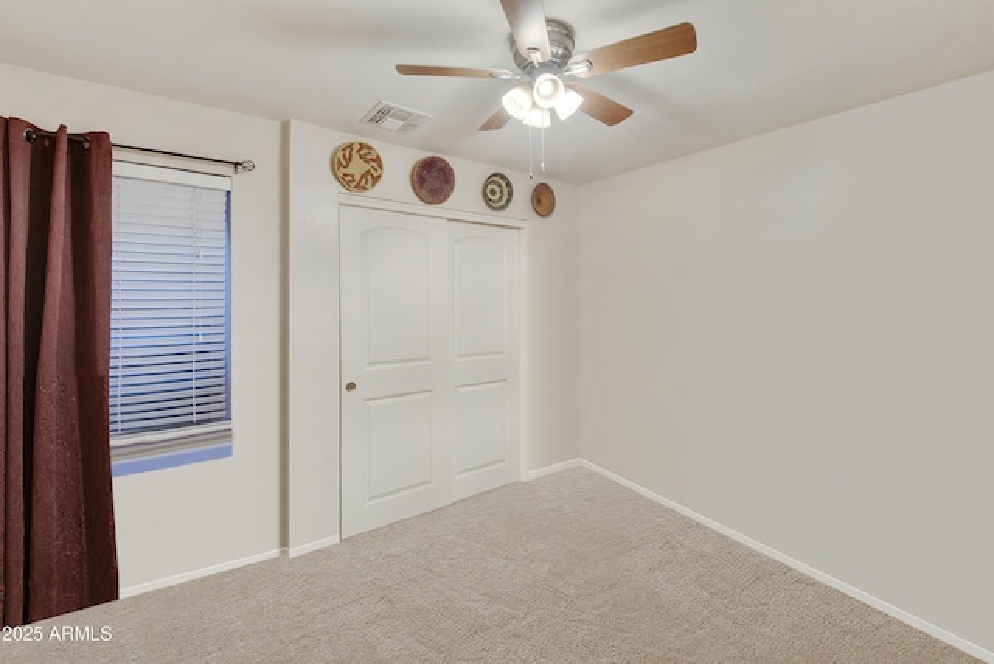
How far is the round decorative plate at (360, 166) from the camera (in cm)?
266.0
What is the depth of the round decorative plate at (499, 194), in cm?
328.9
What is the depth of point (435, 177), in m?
2.959
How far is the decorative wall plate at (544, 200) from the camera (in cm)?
356.4
